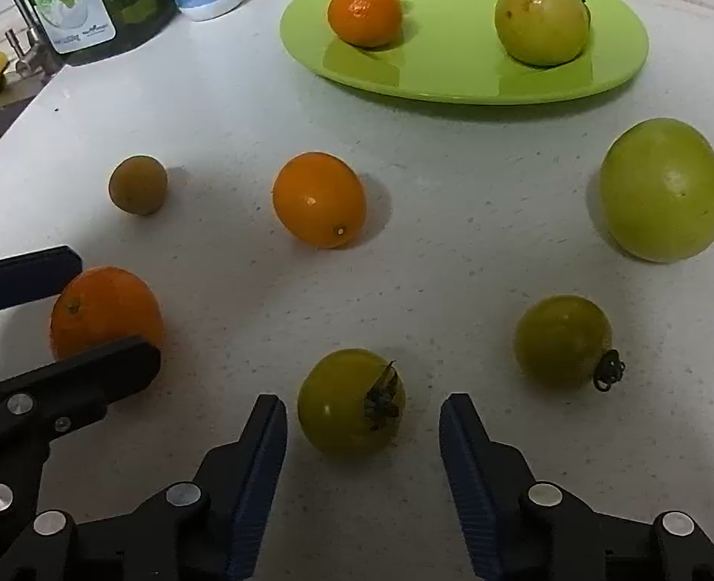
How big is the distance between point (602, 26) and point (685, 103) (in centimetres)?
6.8

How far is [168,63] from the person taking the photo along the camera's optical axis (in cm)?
28.4

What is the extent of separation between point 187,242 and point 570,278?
0.15 m

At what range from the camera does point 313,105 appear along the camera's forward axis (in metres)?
0.22

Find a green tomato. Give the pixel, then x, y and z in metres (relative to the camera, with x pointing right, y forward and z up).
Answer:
(351, 402), at (-0.001, 0.112, -0.027)

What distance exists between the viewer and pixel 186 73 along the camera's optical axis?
0.878ft

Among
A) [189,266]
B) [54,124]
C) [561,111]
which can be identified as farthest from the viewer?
[54,124]

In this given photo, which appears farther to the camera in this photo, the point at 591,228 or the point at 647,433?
the point at 591,228

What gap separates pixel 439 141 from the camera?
7.66 inches

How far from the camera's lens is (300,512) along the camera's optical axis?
0.400 ft

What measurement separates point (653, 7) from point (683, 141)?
0.26 metres

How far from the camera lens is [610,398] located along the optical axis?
0.13m

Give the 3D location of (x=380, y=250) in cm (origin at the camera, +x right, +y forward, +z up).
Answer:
(0.8, 16.7, 1.4)

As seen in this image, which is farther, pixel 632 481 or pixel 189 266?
pixel 189 266

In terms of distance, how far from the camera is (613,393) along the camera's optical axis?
126 mm

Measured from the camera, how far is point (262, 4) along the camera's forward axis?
31.5cm

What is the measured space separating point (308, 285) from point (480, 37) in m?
0.18

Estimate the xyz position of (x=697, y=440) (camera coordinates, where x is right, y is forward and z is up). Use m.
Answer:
(0.106, 0.112, -0.048)
